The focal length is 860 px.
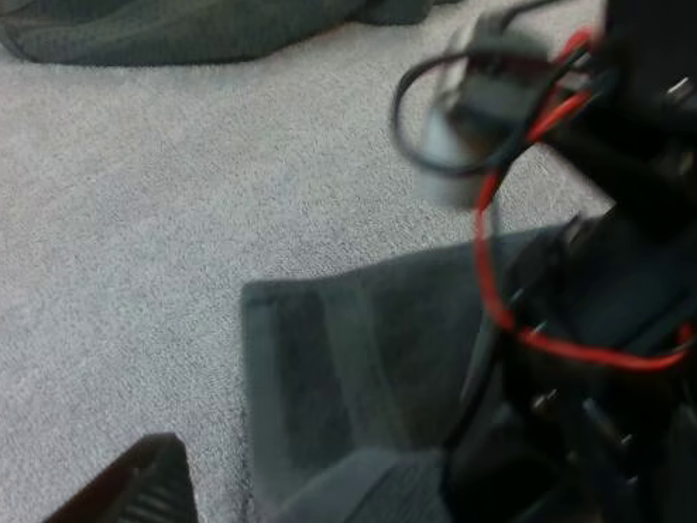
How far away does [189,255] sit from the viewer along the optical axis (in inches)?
18.39

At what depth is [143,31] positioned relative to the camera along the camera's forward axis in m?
0.52

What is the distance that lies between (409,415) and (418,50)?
0.841 feet

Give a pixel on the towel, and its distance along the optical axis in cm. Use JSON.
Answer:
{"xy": [360, 384], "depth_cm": 41.6}

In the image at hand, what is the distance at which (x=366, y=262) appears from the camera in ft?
1.53

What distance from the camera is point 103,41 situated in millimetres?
527

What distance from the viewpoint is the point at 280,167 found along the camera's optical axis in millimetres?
501

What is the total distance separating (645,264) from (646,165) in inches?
0.96

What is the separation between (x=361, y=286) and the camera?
0.45m

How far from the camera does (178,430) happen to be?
41.4 cm

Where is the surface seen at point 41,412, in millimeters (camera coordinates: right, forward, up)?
(-146, 418, -72)

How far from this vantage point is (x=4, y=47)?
0.53 m

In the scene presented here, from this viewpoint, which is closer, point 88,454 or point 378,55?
point 88,454

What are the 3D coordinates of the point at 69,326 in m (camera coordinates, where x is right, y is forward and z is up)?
(-0.141, 0.443, -0.033)

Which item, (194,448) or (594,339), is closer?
(594,339)

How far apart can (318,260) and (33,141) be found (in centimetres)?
18.2

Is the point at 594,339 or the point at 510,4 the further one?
the point at 510,4

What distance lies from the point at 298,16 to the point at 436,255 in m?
0.19
